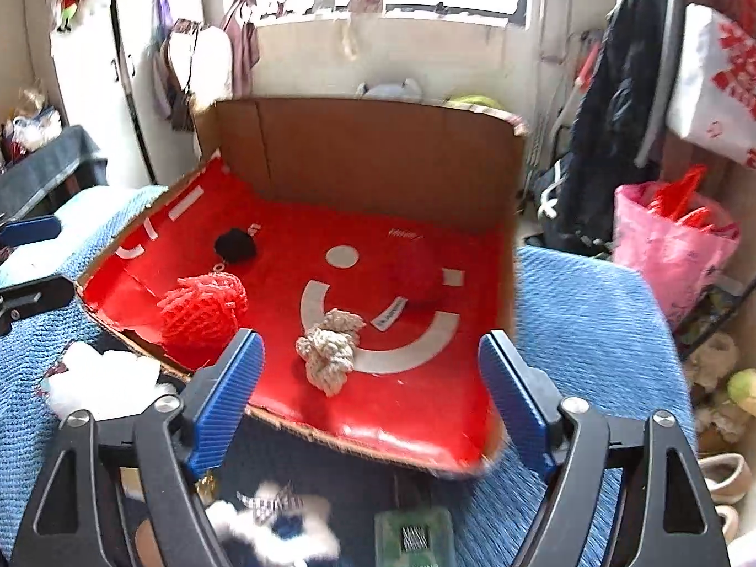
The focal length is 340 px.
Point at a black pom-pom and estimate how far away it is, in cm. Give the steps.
Position in the image: (235, 246)
Edge pixels: (226, 231), (244, 263)
Span in pixels = √((244 - 226)² + (263 - 231)²) = 37 px
Real span ≈ 3.8 cm
Depth = focal length × real span / span in pixels = 340 × 3.8 / 37 = 34.9 cm
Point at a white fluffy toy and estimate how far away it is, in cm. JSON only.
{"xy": [101, 378], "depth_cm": 14.3}
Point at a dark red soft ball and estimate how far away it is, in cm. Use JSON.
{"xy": [416, 271], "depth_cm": 29.6}
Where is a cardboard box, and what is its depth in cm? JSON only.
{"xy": [371, 152], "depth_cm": 34.5}
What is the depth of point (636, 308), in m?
0.274
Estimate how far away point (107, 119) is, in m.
1.232
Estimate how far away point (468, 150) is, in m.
0.310
